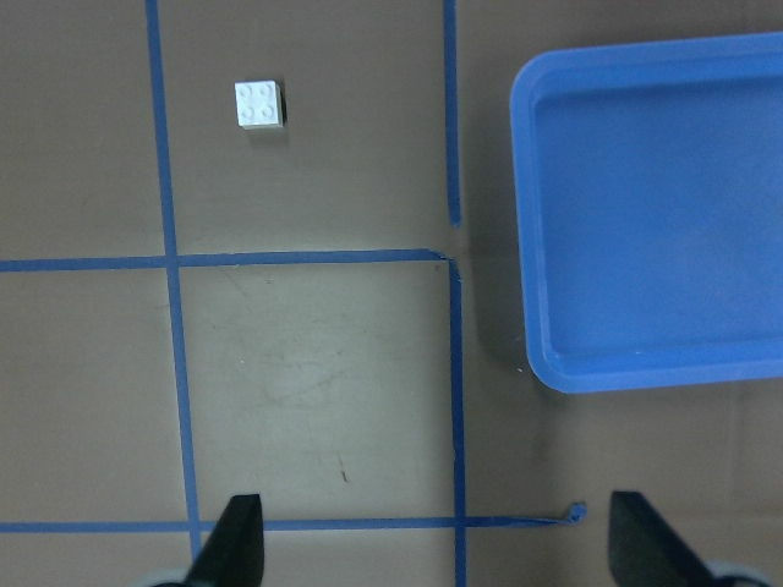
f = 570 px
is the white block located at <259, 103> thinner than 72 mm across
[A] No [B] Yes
B
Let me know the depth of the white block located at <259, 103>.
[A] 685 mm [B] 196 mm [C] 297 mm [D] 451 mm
D
